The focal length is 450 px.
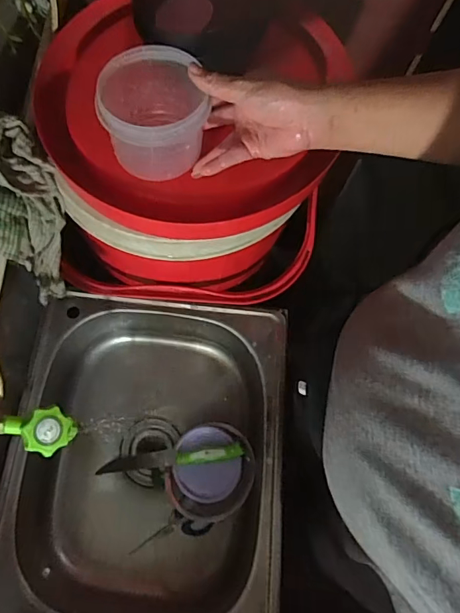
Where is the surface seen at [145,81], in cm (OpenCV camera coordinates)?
(-10.2, -26.4, 49.1)

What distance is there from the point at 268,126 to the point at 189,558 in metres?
0.687

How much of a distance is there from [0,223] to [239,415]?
53.5 centimetres

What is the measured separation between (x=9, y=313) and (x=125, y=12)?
49.6 cm

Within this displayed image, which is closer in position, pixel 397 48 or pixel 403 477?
pixel 403 477

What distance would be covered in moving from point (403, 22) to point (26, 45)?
1.923ft

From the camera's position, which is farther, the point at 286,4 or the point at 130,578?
the point at 130,578

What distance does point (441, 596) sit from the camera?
0.917 feet

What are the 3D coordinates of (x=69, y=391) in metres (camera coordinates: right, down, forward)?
(-0.297, 0.147, 0.807)

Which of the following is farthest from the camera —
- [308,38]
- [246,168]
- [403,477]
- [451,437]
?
[308,38]

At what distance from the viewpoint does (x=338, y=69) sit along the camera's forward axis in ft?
1.957

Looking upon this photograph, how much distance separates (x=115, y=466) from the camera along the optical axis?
0.799 metres

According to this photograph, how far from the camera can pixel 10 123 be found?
0.507 m

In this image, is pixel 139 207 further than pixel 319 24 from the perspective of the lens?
No

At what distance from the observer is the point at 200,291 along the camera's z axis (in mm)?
677

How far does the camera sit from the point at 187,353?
864 mm

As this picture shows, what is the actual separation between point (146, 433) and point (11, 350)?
281 mm

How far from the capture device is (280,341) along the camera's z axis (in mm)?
745

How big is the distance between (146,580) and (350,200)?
952 mm

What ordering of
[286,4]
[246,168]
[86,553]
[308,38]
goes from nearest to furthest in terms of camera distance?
[246,168] → [308,38] → [286,4] → [86,553]

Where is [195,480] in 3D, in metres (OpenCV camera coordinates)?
(-0.067, 0.281, 0.786)

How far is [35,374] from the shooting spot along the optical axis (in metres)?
0.704

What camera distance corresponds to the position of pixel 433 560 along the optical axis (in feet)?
0.943
